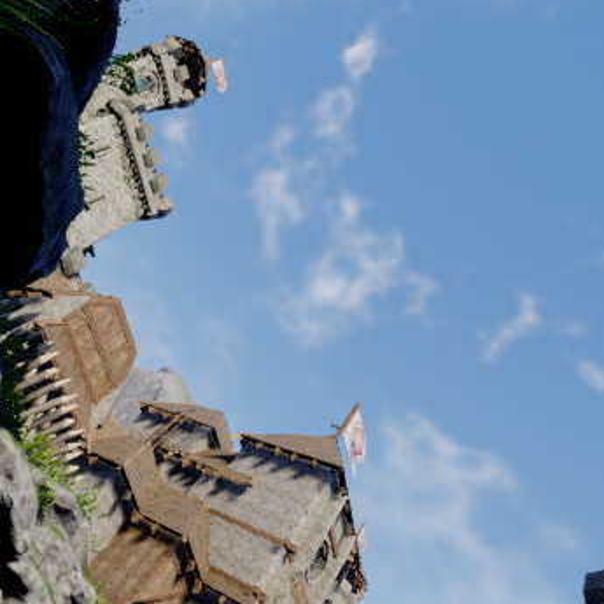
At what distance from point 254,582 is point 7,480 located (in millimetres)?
18665

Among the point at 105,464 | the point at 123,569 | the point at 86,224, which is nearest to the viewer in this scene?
the point at 123,569

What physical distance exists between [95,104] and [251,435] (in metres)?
33.2

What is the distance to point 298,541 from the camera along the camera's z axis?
29725 mm

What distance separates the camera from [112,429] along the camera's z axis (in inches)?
1172

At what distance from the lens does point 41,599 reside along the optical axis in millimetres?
12465

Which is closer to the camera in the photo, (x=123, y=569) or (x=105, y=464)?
(x=123, y=569)

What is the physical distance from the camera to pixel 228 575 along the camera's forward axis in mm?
27574

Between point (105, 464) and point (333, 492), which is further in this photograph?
point (333, 492)

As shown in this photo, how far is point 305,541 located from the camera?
3016 cm

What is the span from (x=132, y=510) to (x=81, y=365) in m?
8.42

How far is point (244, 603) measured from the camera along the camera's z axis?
2582 cm

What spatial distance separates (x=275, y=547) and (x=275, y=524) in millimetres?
1342

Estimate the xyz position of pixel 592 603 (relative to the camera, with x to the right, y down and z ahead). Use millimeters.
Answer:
(14860, 15804, 34272)

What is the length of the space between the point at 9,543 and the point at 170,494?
18.5 m

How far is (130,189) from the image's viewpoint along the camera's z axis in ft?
163

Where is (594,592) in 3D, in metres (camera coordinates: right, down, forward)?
(15.04, 15.33, 34.44)

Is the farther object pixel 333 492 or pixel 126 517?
pixel 333 492

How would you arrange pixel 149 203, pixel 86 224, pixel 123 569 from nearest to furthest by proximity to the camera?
pixel 123 569 < pixel 86 224 < pixel 149 203

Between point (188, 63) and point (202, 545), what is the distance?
51661mm

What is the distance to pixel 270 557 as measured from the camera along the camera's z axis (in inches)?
1112

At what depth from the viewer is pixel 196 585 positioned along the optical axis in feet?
87.1

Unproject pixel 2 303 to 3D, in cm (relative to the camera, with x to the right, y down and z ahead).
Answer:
(-787, 5, 1356)
